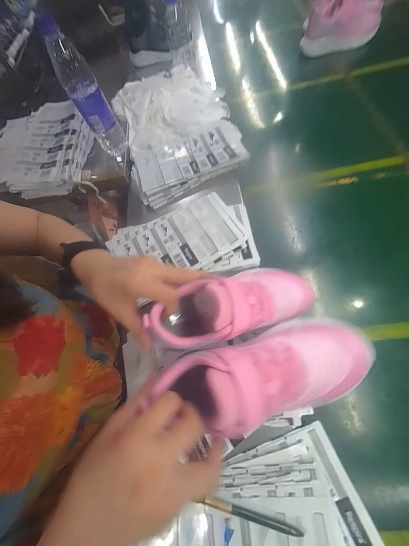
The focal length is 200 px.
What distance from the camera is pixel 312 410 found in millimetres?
289

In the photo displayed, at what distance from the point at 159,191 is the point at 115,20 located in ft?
7.340

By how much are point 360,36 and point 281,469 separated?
3.641 ft

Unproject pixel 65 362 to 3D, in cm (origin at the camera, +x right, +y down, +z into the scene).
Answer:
(-16.4, 10.5, 24.0)

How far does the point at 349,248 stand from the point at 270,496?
419 millimetres

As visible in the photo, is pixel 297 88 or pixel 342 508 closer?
pixel 342 508

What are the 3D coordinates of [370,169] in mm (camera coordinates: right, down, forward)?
(372, -230, 457)

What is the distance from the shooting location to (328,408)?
29.2 cm

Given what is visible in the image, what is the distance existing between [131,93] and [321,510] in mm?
934

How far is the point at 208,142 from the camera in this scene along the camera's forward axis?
19.94 inches

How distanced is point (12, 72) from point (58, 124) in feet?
4.158

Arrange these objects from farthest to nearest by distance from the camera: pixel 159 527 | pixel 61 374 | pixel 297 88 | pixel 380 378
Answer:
1. pixel 297 88
2. pixel 380 378
3. pixel 61 374
4. pixel 159 527

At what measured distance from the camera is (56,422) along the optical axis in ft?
0.725

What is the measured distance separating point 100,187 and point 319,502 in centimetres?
69.5

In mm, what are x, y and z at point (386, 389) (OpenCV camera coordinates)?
(278, 178, 311)

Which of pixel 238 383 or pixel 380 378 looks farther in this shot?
pixel 380 378

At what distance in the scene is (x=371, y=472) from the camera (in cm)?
26.6

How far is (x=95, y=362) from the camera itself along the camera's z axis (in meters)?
0.301

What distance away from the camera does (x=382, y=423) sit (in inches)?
11.60

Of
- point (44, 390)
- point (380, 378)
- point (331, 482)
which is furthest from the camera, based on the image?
point (380, 378)

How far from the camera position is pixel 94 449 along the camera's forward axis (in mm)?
171

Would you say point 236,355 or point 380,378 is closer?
point 236,355

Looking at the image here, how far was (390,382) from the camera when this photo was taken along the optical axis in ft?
1.033
